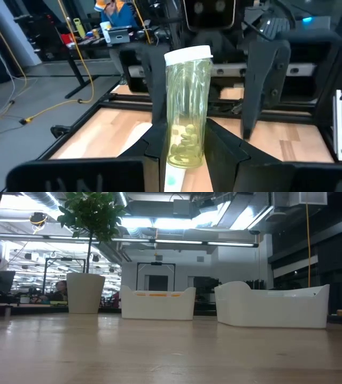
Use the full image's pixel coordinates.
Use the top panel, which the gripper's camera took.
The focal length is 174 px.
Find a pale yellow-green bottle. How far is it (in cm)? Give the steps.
Location: (186, 106)
Endpoints: (188, 47), (190, 167)
Apparent size = √((190 - 188)² + (167 - 47)²) = 120 px
Actual size ≈ 6.6 cm
Depth = focal length · actual size / apparent size = 174 · 6.6 / 120 = 9.6 cm
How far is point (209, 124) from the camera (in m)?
0.092
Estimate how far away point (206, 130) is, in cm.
9.1
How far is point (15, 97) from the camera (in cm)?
320.6
